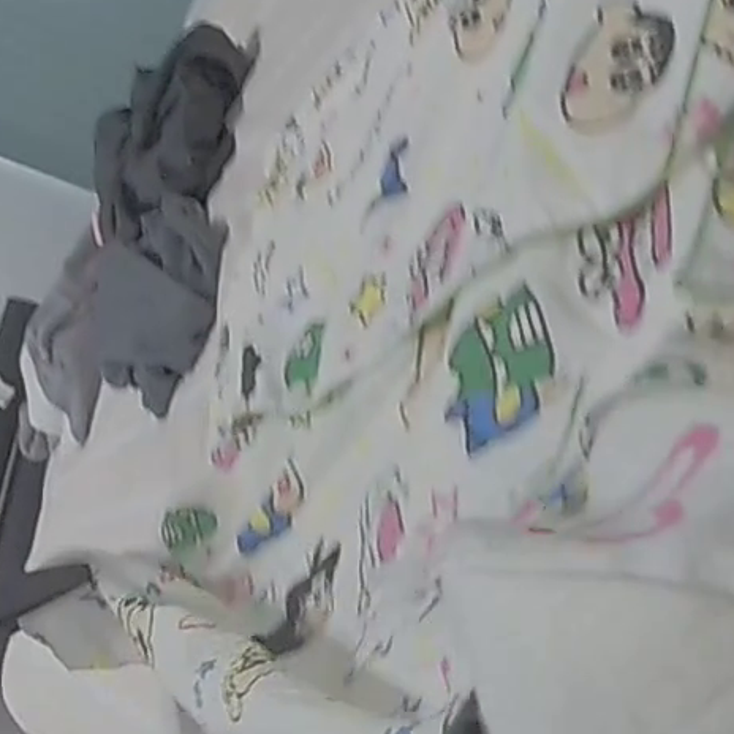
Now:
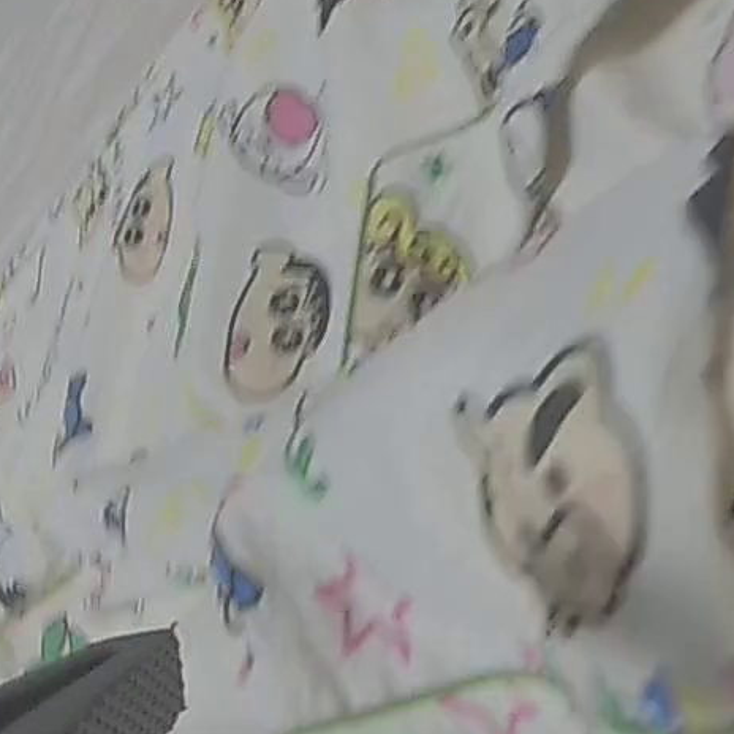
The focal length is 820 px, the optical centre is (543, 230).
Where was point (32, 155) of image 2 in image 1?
out of view
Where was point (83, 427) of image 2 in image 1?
[398, 189]
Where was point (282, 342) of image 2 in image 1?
[620, 83]
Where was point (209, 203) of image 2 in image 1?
out of view
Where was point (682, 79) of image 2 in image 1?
out of view
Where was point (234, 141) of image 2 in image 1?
out of view
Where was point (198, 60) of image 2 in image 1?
out of view
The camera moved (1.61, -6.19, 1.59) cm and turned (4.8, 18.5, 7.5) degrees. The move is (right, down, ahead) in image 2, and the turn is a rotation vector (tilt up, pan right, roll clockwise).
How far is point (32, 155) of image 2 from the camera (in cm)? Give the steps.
In image 1: out of view, so can't triangulate
Depth ≈ 52.8 cm
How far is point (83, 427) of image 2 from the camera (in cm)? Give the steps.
In image 1: (398, 189)
Lens distortion: too large to triangulate
Depth ≈ 32.7 cm
